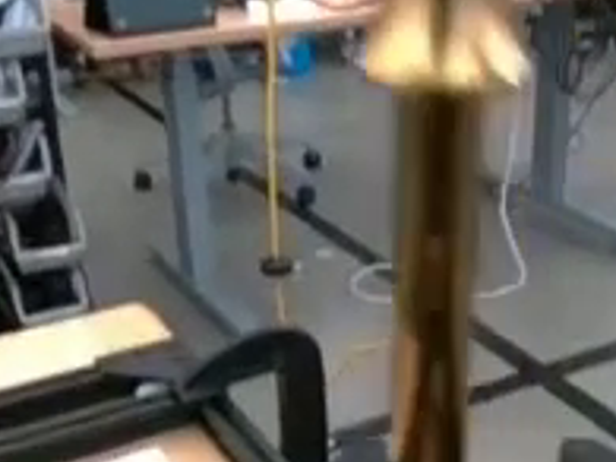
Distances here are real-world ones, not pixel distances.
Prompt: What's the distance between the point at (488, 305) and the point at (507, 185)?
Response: ~78 cm

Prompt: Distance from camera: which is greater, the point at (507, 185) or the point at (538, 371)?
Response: the point at (507, 185)

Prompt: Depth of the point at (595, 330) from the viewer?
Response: ~247 cm

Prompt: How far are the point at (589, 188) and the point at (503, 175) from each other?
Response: ~29 cm

